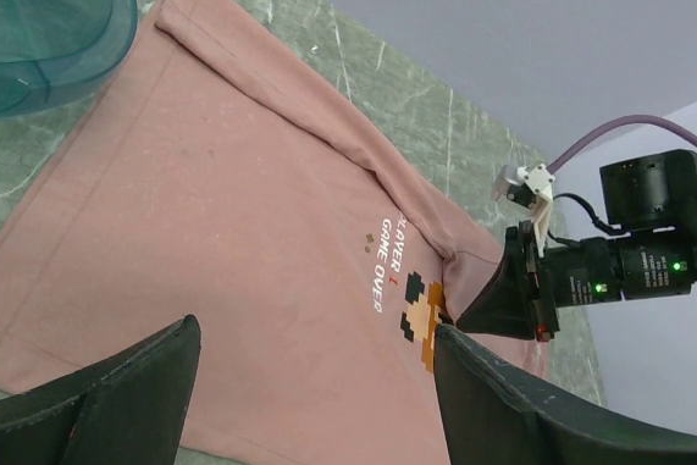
Operator: As seen in the frame, should the pink cloth at (222, 192) be carried up or down to reach the graphic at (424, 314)?
1) up
2) down
Robot: 2
Operator: Pretend the robot grabs the graphic and brings it to the pink cloth at (222, 192). Does the gripper carry it left or right in the frame?
1) right
2) left
Robot: 2
